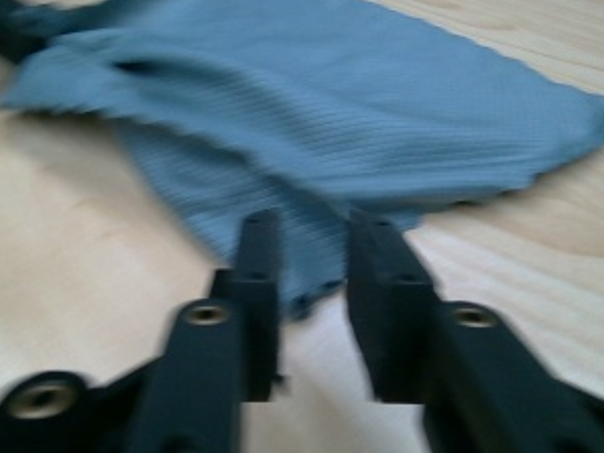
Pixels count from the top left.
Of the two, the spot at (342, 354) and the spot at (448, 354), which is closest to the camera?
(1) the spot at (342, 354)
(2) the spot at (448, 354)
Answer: 2
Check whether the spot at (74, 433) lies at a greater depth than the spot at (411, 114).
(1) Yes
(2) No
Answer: 2
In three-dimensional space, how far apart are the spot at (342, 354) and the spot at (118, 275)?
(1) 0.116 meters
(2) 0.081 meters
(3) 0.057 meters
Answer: 2
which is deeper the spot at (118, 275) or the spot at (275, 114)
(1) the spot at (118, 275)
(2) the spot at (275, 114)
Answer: 2
